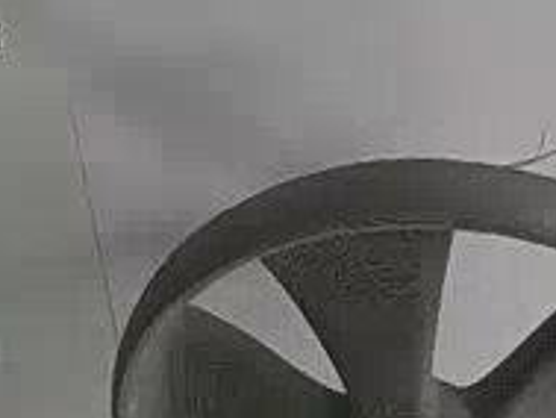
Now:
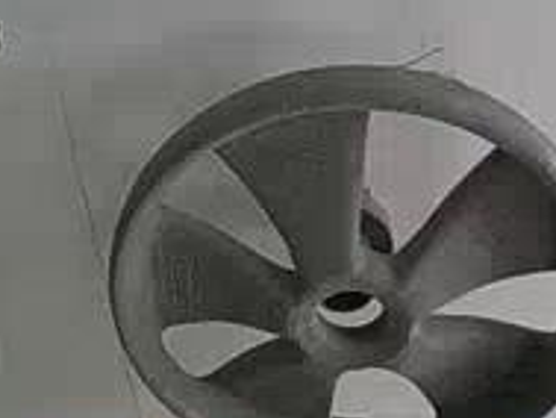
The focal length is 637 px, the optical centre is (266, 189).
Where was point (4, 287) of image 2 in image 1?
[9, 309]
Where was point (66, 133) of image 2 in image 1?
[77, 161]
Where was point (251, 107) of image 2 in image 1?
moved
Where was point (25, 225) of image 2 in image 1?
[32, 248]
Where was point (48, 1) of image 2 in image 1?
[65, 35]
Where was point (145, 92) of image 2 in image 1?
[156, 123]
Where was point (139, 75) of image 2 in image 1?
[150, 106]
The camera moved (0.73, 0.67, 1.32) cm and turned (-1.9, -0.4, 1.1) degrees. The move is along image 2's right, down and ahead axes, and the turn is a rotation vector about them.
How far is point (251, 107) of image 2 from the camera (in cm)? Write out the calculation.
In image 1: it moved, so can't triangulate
Depth ≈ 30.9 cm
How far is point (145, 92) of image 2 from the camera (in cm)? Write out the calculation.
In image 1: (156, 123)
Lens distortion: small
Without the rotation = (156, 123) rotated by (1.9, 0.4, -1.1) degrees = (159, 104)
Disparity in x = 159 - 145 = 14 px
Pixels from centre = 159 - 266 = -107 px
Depth = (focal length × move right - pixels from centre × move ahead) / disparity = (637 × 0.73 - (-107) × 1.32) / 14 = (465.01 - (-141.24)) / 14 = 606.25 / 14 = 43.3 cm
